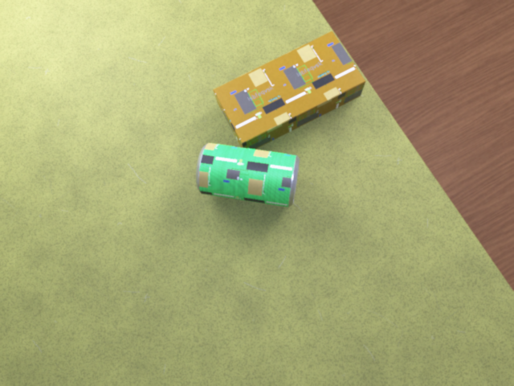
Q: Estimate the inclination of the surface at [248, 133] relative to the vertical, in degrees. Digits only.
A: 90
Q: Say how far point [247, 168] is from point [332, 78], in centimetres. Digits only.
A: 17.1
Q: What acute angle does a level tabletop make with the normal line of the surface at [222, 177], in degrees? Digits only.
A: 60
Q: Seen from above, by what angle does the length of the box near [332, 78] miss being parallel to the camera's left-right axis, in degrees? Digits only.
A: 27
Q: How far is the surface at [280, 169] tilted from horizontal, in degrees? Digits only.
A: 6
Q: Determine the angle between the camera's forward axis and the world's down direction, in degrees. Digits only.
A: 15
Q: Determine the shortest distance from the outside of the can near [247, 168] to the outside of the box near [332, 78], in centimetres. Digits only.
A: 0.4
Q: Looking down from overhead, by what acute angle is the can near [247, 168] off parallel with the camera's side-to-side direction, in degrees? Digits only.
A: 10
